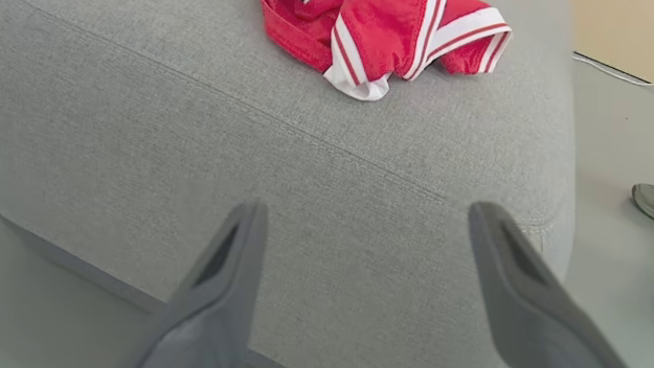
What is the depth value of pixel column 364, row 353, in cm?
Looks like 40 centimeters.
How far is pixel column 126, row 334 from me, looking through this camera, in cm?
Pixel column 126, row 334 sits about 55 centimeters away.
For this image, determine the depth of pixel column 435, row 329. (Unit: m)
Around 0.36 meters.
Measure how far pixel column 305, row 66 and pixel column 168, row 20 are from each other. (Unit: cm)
approx 11 centimeters
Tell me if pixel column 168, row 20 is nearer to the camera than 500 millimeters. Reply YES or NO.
YES
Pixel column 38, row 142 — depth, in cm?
42 centimeters or so.
